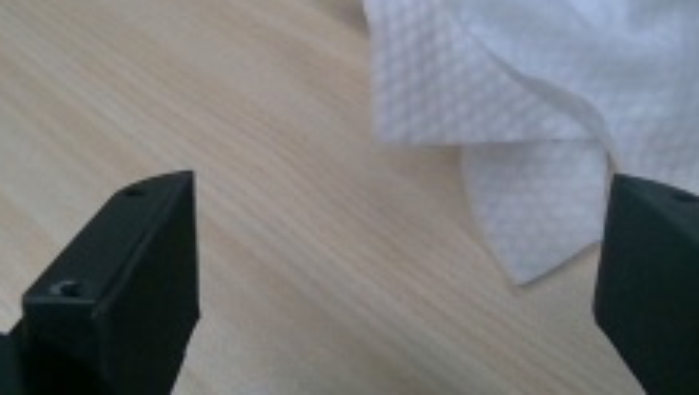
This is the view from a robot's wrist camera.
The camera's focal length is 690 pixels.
Question: From the viewpoint of this shot, is the surface at x=162, y=317 under 20 cm away?
Options: Yes | No
Answer: Yes

Question: The surface at x=517, y=83 is how far from the camera?
Options: 13.9 cm | 29.1 cm
Answer: 13.9 cm

Question: The surface at x=374, y=36 — depth?
Options: 19.8 cm | 13.4 cm
Answer: 13.4 cm

Question: What depth does the camera see the surface at x=409, y=254 at?
Options: 15.0 cm | 29.7 cm
Answer: 15.0 cm

Question: Say the depth of the surface at x=608, y=102.
Options: 14.4 cm | 8.9 cm
Answer: 14.4 cm

Question: Give me the range from the camera to the surface at x=472, y=74.
Options: 9.7 cm | 13.7 cm
Answer: 13.7 cm

Question: Estimate the camera's range to the surface at x=279, y=225.
Options: 66.1 cm | 32.2 cm | 15.7 cm
Answer: 15.7 cm

Question: What's the spatial distance between the surface at x=374, y=36 and the surface at x=162, y=317?
Options: 16.7 cm | 7.6 cm | 11.2 cm | 5.1 cm
Answer: 7.6 cm

